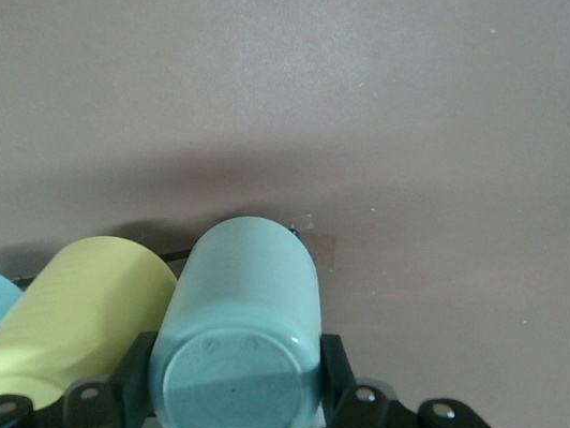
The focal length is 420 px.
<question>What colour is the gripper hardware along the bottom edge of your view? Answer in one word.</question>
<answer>Black</answer>
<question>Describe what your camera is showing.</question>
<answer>Two upturned cups, one yellow and one pale blue, sit near the bottom of the view by black gripper parts, with a sliver of something blue at the left edge and a plain greyish-beige surface behind.</answer>
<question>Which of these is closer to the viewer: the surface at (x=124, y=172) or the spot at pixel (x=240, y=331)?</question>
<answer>the spot at pixel (x=240, y=331)</answer>
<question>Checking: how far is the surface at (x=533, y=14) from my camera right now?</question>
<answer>26.3 centimeters</answer>
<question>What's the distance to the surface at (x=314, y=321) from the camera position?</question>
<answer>15.5 centimeters</answer>
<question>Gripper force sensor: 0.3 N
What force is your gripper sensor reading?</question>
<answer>My gripper force sensor reads 0.3 N.</answer>
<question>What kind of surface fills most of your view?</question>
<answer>It is a plain, smooth greyish-beige surface with a few small specks on it.</answer>
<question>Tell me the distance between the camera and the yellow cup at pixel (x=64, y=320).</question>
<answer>15.0 centimeters</answer>
